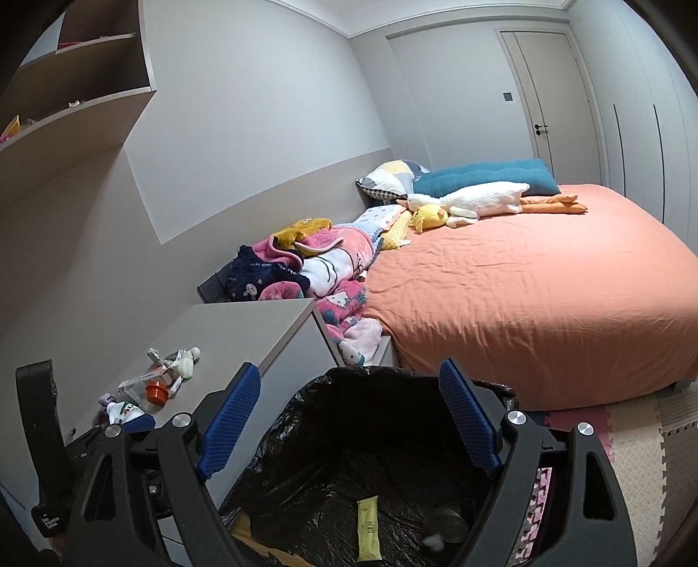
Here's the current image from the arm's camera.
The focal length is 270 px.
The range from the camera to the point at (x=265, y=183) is 1.06m.
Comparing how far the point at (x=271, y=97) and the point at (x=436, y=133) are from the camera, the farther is the point at (x=436, y=133).
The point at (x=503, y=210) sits 1.26m from the camera.
